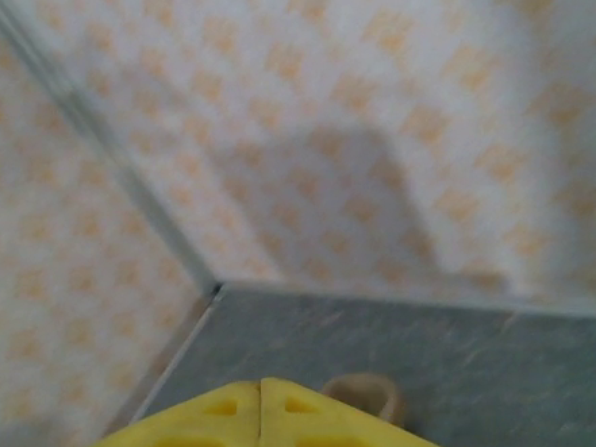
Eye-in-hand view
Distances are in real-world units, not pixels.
- What is the Euclidean distance between the point at (314, 222) and the point at (483, 270)?
- About 10.2 in
- Along the viewing direction, how far away is the point at (196, 35)?
- About 26.9 in
- Which object has the greater depth, the point at (377, 15) or the point at (314, 222)?
- The point at (314, 222)
- Of the two, the point at (483, 270) and the point at (280, 313), which one is farther back?
- The point at (280, 313)
- Estimate how far from the lens the point at (498, 342) is.
- About 27.8 in
